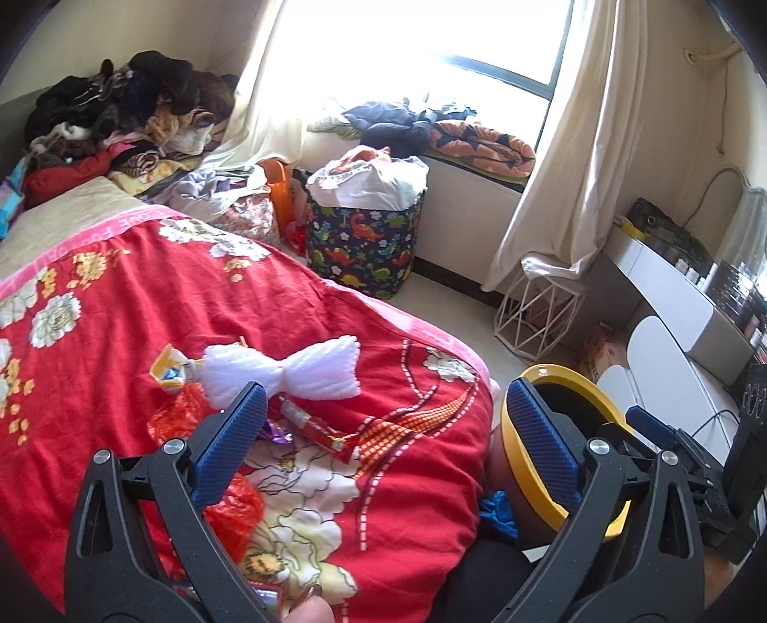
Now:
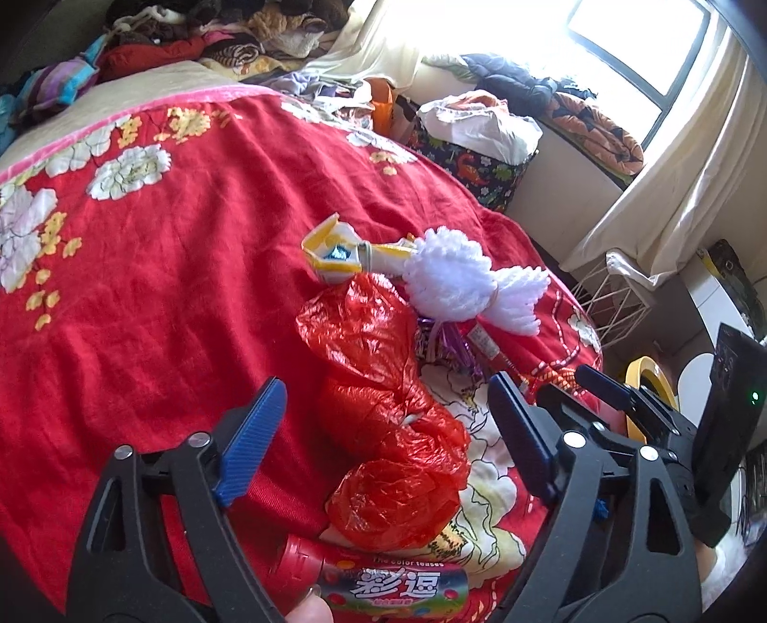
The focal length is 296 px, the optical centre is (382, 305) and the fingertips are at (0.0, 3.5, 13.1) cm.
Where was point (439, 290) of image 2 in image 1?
[215, 392]
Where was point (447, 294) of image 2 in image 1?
[221, 393]
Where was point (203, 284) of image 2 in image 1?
[102, 408]
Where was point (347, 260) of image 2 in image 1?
[175, 379]
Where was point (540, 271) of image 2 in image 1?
[346, 338]
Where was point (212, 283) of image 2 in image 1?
[106, 406]
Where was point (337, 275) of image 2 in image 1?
[172, 389]
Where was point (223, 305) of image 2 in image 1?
[112, 420]
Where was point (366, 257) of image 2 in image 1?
[191, 371]
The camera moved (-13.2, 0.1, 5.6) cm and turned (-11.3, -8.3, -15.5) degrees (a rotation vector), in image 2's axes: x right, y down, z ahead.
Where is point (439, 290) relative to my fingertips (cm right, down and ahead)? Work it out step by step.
In image 1: (215, 392)
Lens distortion: too large to triangulate
Depth ≈ 15.3 cm
Right of the camera = (x - centre x) * depth / focal length = (439 - 382) * 15.3 / 296 = 2.9 cm
Down from the camera = (y - centre y) * depth / focal length = (290 - 305) * 15.3 / 296 = -0.8 cm
Offset = (right, down, depth) - fingertips = (2.9, -0.8, 15.3) - (0.0, 3.5, 13.1) = (2.9, -4.3, 2.2) cm
Between the fingers? no
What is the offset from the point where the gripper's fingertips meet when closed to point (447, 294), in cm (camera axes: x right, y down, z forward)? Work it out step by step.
In image 1: (221, 393)
Lens distortion: too large to triangulate
Depth ≈ 15.4 cm
Right of the camera = (x - centre x) * depth / focal length = (447 - 382) * 15.4 / 296 = 3.4 cm
Down from the camera = (y - centre y) * depth / focal length = (294 - 305) * 15.4 / 296 = -0.6 cm
Offset = (right, down, depth) - fingertips = (3.4, -0.6, 15.4) - (0.0, 3.5, 13.1) = (3.4, -4.1, 2.3) cm
Between the fingers? no
